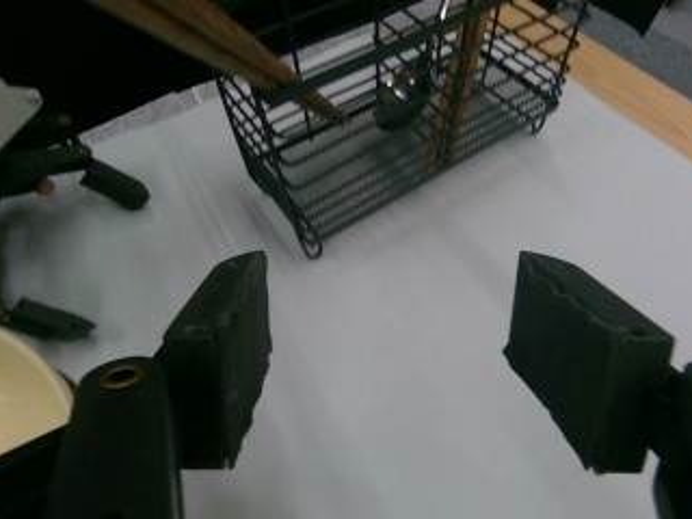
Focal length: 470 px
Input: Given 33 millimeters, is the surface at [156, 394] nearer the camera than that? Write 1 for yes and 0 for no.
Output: 0
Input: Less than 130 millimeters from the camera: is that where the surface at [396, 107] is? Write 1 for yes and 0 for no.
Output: 0
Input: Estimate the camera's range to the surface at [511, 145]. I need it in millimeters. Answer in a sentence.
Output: I'd estimate 339 millimeters.
